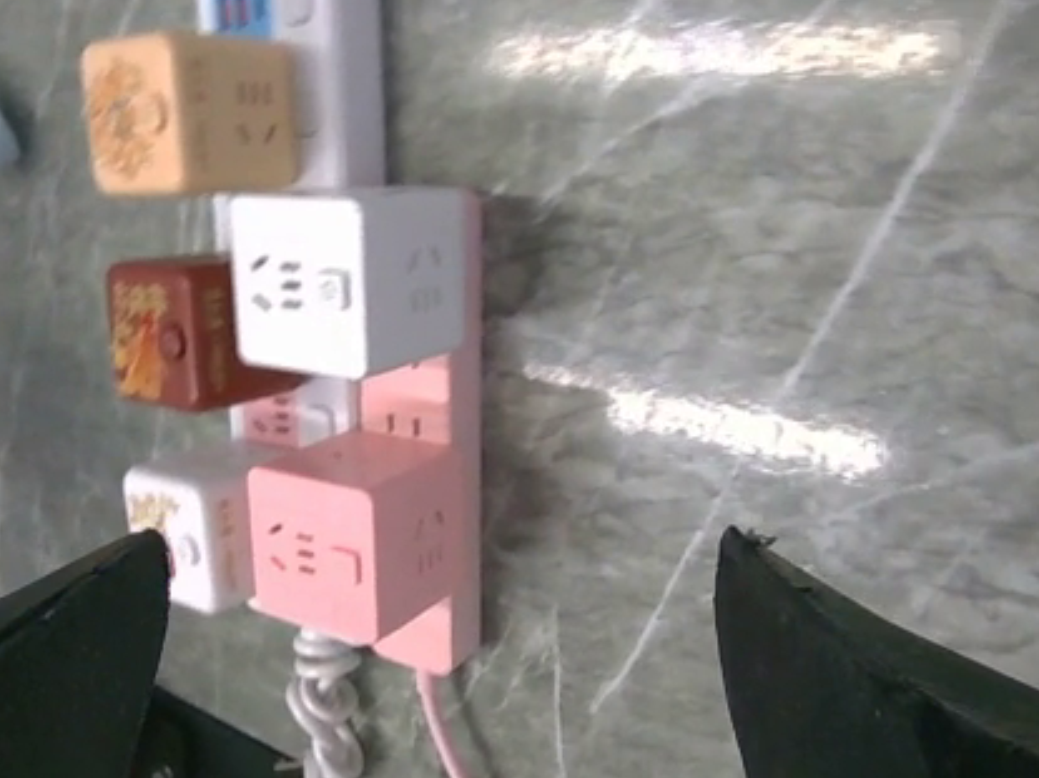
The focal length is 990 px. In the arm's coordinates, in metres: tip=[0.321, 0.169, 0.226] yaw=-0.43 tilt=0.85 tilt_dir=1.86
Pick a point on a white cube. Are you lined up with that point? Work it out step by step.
White cube: at (186, 498)
Going straight down, the gripper lands at: (863, 342)
Offset right in the image ≈ -0.224 m
Offset up in the image ≈ -0.073 m
Image right, in the arm's axes = (cos(yaw), sin(yaw)) = (cos(-0.43), sin(-0.43)) = (0.909, -0.417)
Image up, in the arm's axes = (-sin(yaw), cos(yaw)) = (0.417, 0.909)
Move = offset right * image right + offset up * image up = -0.224 * (0.909, -0.417) + (-0.073) * (0.417, 0.909) = (-0.234, 0.027) m
Goal = tip + move = (0.321, 0.169) + (-0.234, 0.027) = (0.087, 0.196) m
Distance to move = sqrt((-0.234)^2 + 0.027^2) = 0.236 m
Lined up (within 0.02 m)? 0.236 >= 0.02, so no
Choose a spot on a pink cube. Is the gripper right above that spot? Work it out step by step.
Pink cube: at (360, 518)
Going straight down, the gripper lands at: (863, 342)
Offset right in the image ≈ -0.137 m
Offset up in the image ≈ -0.064 m
Image right, in the arm's axes = (cos(yaw), sin(yaw)) = (cos(-0.43), sin(-0.43)) = (0.909, -0.417)
Image up, in the arm's axes = (-sin(yaw), cos(yaw)) = (0.417, 0.909)
Move = offset right * image right + offset up * image up = -0.137 * (0.909, -0.417) + (-0.064) * (0.417, 0.909) = (-0.151, -0.001) m
Goal = tip + move = (0.321, 0.169) + (-0.151, -0.001) = (0.170, 0.168) m
Distance to move = sqrt((-0.151)^2 + (-0.001)^2) = 0.151 m
Lined up (within 0.02 m)? 0.151 >= 0.02, so no
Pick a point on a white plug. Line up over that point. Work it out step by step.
White plug: at (347, 279)
Going straight down, the gripper lands at: (863, 342)
Offset right in the image ≈ -0.137 m
Offset up in the image ≈ 0.018 m
Image right, in the arm's axes = (cos(yaw), sin(yaw)) = (cos(-0.43), sin(-0.43)) = (0.909, -0.417)
Image up, in the arm's axes = (-sin(yaw), cos(yaw)) = (0.417, 0.909)
Move = offset right * image right + offset up * image up = -0.137 * (0.909, -0.417) + 0.018 * (0.417, 0.909) = (-0.117, 0.073) m
Goal = tip + move = (0.321, 0.169) + (-0.117, 0.073) = (0.204, 0.242) m
Distance to move = sqrt((-0.117)^2 + 0.073^2) = 0.138 m
Lined up already (within 0.02 m)? 0.138 >= 0.02, so no
